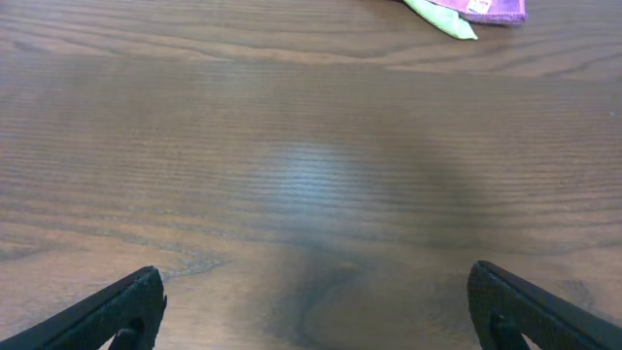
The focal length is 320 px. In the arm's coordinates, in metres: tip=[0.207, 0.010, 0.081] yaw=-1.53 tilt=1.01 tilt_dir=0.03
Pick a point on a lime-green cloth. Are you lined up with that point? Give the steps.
Lime-green cloth: at (441, 16)
Where the gripper would land if lowered straight down: (304, 329)
Error right in the image ≈ 0.130 m
Error up in the image ≈ 0.274 m
Image right, in the arm's axes = (cos(yaw), sin(yaw)) = (cos(-1.53), sin(-1.53)) = (0.041, -0.999)
Image up, in the arm's axes = (-sin(yaw), cos(yaw)) = (0.999, 0.041)
Move = error right × image right + error up × image up = 0.130 × (0.041, -0.999) + 0.274 × (0.999, 0.041) = (0.279, -0.119) m
Goal = tip + move = (0.207, 0.010) + (0.279, -0.119) = (0.486, -0.109) m
Length of the move = √(0.279² + (-0.119)²) = 0.303 m
Lined up (within 0.02 m)? 0.303 ≥ 0.02, so no
